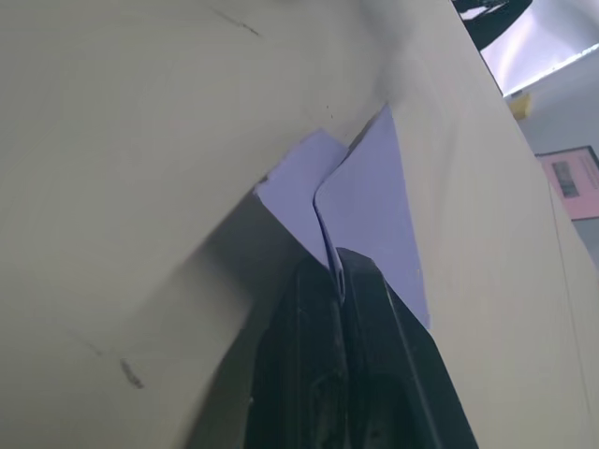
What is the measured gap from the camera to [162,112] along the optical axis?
8.2 centimetres

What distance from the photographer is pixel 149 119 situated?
79mm

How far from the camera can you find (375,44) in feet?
0.605

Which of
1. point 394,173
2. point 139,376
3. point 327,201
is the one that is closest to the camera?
point 139,376

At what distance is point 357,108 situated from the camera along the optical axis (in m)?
0.146

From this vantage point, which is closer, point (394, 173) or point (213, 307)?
point (213, 307)

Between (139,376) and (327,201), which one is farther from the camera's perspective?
(327,201)

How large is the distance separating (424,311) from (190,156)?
0.318 feet

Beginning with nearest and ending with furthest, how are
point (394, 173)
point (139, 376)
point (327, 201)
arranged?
point (139, 376), point (327, 201), point (394, 173)

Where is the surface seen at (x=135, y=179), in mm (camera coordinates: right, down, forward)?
(-33, -9, 73)

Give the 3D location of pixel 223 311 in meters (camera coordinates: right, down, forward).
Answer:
(-0.016, 0.019, 0.079)

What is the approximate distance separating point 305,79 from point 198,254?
0.078 meters

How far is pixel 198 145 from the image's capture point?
3.39 inches

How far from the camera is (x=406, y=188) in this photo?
0.158 m

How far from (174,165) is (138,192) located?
0.036ft

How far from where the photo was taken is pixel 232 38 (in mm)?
107

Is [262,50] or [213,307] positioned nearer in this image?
[213,307]

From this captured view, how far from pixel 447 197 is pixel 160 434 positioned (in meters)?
0.172

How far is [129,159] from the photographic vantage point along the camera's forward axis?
0.241 feet

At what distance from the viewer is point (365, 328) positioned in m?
0.064

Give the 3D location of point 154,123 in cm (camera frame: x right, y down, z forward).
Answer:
(-3.2, -2.2, 8.0)

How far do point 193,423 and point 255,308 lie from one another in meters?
0.026
